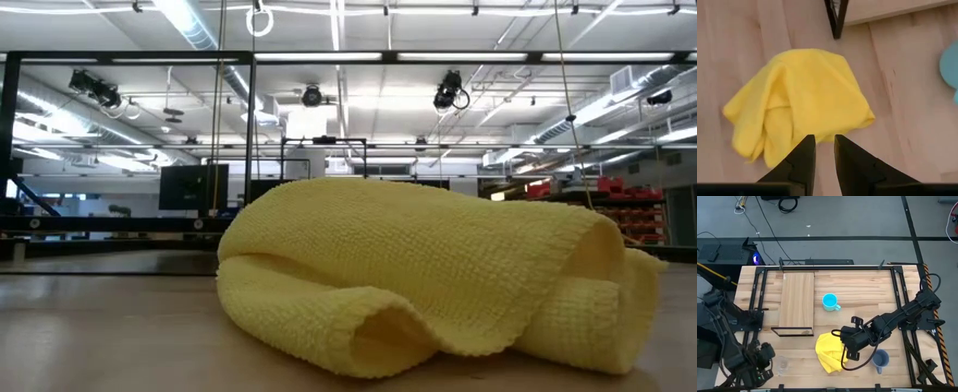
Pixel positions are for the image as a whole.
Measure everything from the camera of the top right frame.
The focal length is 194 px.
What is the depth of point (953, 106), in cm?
30.6
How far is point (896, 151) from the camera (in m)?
0.300
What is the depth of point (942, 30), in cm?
32.2
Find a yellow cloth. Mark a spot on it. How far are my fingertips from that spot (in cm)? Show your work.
Where the fingertips would meet: pixel (827, 141), depth ~ 10.9 cm
Yellow cloth: pixel (798, 102), depth ~ 27.3 cm
Forward = object depth - fingertip depth = 27.3 - 10.9 = 16.4 cm
Right of the fingertips ~ -2.6 cm
Down from the fingertips ~ -2.7 cm
Distance = sqrt(forward**2 + right**2 + down**2) = sqrt(16.4**2 + (-2.6)**2 + (-2.7)**2) = 16.8 cm
